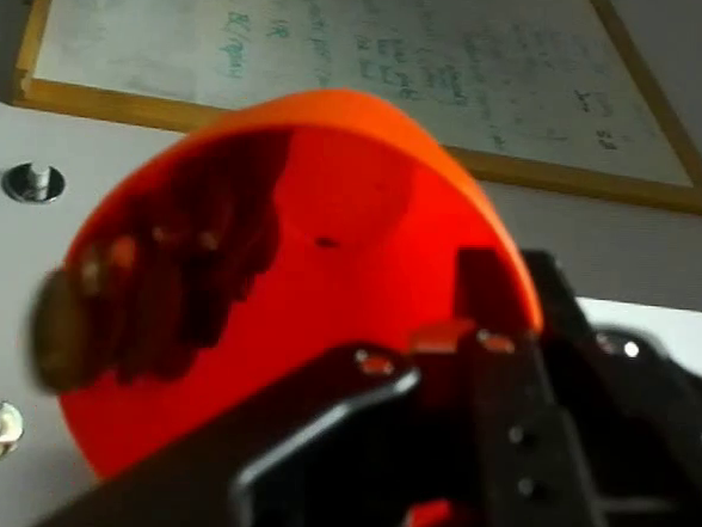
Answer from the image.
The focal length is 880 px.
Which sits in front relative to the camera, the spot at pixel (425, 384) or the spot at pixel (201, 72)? the spot at pixel (425, 384)
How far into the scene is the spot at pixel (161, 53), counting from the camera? 1.28 meters
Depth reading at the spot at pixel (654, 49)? 1.61 meters
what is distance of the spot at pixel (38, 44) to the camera 1.21 meters
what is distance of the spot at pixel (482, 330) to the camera 0.13 meters
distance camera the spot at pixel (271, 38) 1.37 meters
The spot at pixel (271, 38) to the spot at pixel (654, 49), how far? 0.73 meters
